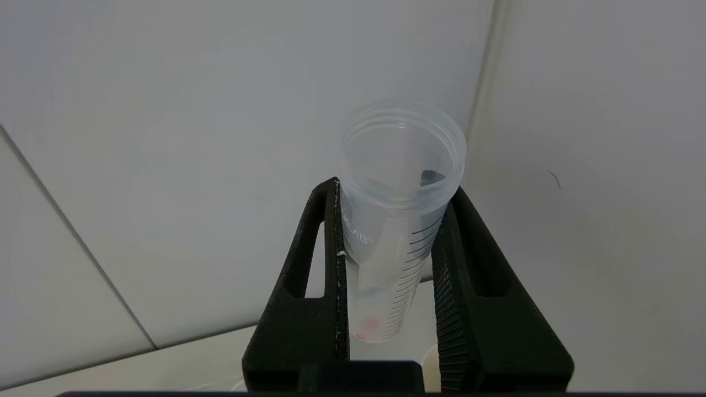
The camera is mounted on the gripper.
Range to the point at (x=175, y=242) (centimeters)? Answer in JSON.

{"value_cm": 36.6}

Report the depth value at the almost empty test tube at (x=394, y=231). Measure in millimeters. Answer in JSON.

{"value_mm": 135}

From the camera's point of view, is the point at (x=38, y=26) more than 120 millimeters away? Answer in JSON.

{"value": true}

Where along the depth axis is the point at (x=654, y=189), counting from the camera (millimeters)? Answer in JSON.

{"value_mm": 232}

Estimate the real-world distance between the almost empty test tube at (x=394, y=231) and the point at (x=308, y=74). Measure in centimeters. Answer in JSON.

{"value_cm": 21.2}

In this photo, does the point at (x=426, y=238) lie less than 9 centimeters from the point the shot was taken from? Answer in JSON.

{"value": false}

